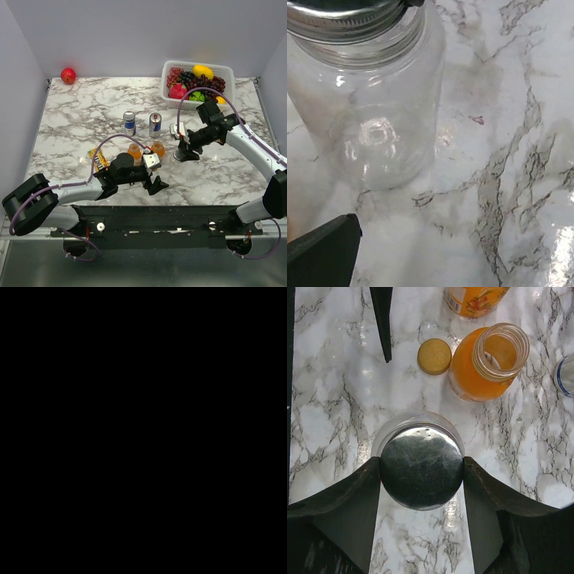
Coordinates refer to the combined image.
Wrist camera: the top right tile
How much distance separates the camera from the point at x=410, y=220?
Approximately 0.251 m.
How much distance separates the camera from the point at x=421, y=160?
Approximately 0.250 m.
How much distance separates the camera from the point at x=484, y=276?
Approximately 0.234 m.
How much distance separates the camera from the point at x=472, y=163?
Approximately 0.268 m.
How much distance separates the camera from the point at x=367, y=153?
Approximately 0.215 m.
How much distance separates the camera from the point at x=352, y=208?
Approximately 0.255 m.
